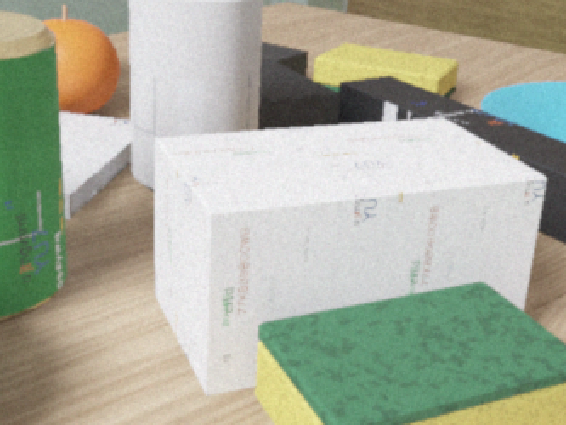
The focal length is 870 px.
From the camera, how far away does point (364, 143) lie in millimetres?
349

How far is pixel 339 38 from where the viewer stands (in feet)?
2.862

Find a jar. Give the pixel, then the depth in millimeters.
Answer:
(192, 45), 428 millimeters

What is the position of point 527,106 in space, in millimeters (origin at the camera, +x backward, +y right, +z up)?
(-626, 179, 78)

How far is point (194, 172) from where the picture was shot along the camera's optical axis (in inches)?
12.20

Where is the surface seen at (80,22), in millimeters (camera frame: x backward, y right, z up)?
(-574, -133, 125)

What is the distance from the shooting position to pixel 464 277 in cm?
33.0

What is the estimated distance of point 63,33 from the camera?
1.831 feet

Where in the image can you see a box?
[328, 228]

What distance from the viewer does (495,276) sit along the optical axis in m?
0.335

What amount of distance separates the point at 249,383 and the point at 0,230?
0.108 m

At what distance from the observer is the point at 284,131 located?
0.358 metres

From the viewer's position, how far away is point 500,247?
33.0cm
